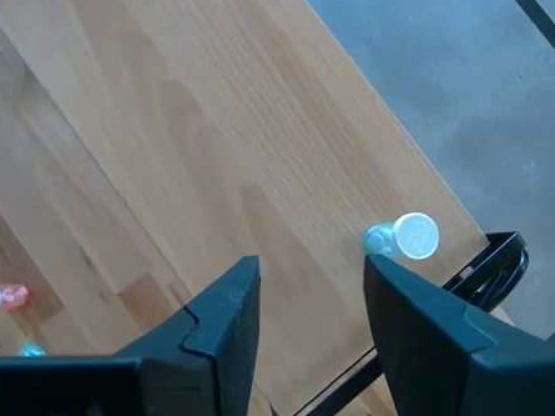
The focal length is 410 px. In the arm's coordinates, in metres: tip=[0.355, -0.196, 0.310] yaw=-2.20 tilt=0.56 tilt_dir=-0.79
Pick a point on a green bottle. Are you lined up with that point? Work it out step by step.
Green bottle: pixel (403, 237)
Spot straight below the gripper: (270, 278)
Offset right in the image ≈ 0.069 m
Offset up in the image ≈ 0.022 m
Image right, in the arm's axes = (cos(yaw), sin(yaw)) = (cos(-2.20), sin(-2.20)) = (-0.589, -0.808)
Image up, in the arm's axes = (-sin(yaw), cos(yaw)) = (0.808, -0.589)
Move = offset right · image right + offset up · image up = 0.069 · (-0.589, -0.808) + 0.022 · (0.808, -0.589) = (-0.023, -0.069) m
Goal = tip + move = (0.355, -0.196) + (-0.023, -0.069) = (0.332, -0.265) m
Length of the move = √((-0.023)² + (-0.069)²) = 0.073 m
Lined up (within 0.02 m)? 0.073 ≥ 0.02, so no
